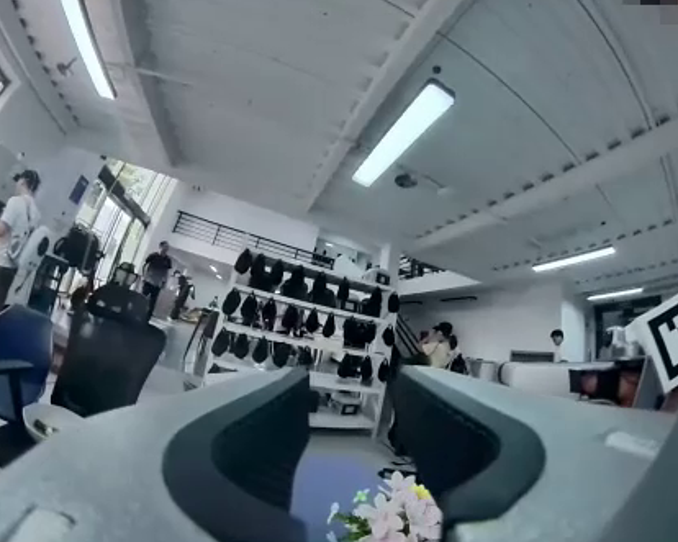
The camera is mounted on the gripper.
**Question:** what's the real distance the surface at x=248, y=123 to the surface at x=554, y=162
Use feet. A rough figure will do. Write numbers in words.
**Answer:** Ten feet.

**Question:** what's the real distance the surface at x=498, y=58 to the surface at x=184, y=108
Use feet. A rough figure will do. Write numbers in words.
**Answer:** Nine feet.

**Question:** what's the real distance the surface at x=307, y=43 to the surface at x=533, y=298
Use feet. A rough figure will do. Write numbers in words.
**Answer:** Twenty feet.

